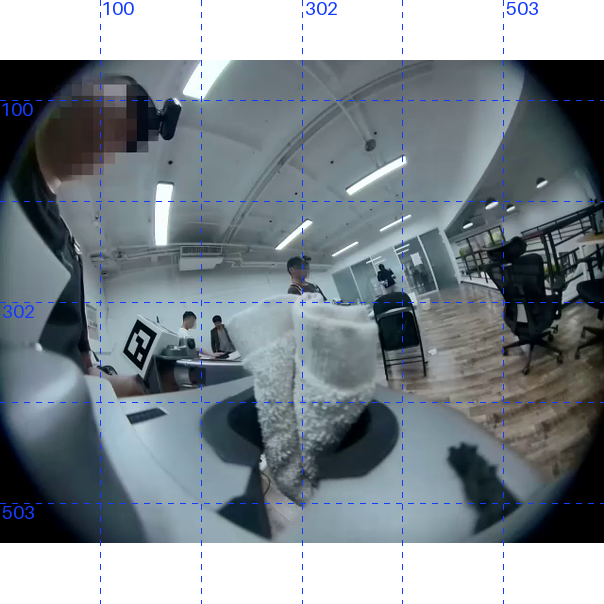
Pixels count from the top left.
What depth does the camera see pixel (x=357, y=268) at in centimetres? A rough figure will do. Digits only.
533
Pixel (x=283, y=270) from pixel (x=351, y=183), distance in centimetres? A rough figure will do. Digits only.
359
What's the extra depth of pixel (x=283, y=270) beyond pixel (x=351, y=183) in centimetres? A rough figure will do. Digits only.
238
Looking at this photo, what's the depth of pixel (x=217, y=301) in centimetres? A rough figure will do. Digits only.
330
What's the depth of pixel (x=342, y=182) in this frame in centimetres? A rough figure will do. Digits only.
278
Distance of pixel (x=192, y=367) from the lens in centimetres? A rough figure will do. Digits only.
14
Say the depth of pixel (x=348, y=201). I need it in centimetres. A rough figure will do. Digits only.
366
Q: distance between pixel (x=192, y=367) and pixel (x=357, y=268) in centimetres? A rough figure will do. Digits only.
583
